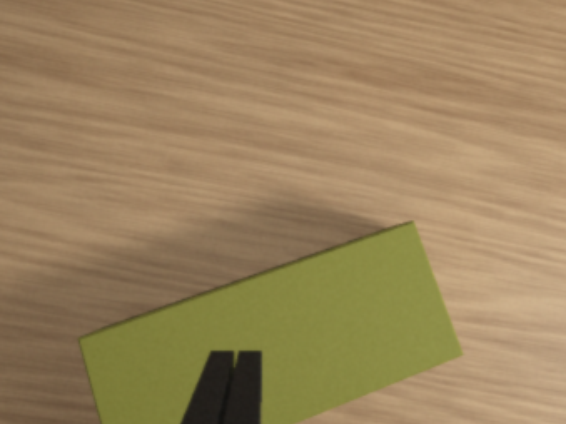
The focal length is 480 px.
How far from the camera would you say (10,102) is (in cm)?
20.9

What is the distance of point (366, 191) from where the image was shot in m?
0.21

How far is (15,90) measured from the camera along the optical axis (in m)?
0.21

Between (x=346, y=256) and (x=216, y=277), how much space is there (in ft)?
0.20

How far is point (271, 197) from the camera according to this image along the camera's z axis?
0.21 meters

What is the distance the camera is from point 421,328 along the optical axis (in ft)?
0.58

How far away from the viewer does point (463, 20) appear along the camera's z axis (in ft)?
0.75

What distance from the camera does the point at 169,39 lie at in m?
0.22

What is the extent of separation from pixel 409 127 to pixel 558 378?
0.13 metres

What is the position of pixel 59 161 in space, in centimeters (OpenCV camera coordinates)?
(-9.5, -2.2, 20.8)

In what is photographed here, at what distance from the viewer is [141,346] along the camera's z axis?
170 mm

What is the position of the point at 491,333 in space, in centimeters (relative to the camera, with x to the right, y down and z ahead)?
(9.3, 5.3, 21.2)

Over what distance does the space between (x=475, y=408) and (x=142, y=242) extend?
0.522 ft
